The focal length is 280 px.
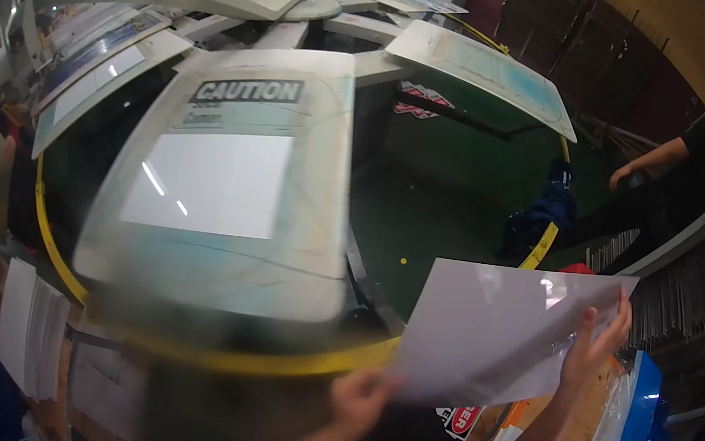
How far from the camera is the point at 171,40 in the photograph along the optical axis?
2.861ft

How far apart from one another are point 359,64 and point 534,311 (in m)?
0.908

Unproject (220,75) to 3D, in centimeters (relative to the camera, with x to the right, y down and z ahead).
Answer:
(-41.4, -45.2, 71.1)

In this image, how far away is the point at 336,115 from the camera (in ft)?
2.114

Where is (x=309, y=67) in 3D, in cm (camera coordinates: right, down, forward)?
(-13.5, -47.0, 75.4)

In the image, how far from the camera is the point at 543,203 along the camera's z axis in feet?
2.671

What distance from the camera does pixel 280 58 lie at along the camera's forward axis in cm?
78.0

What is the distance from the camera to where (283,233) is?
0.465 m

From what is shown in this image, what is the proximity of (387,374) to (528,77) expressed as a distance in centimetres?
143.4

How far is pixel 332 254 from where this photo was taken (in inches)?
17.94

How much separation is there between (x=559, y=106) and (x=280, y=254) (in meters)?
1.319

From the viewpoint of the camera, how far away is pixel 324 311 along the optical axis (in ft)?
1.326

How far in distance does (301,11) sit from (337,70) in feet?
1.839

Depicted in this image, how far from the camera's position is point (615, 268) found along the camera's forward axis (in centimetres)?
115.3

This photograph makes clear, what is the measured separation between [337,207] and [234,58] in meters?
0.712

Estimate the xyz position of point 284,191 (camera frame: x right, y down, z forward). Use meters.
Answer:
(-0.128, -0.054, 0.513)

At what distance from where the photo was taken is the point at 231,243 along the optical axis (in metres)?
0.424
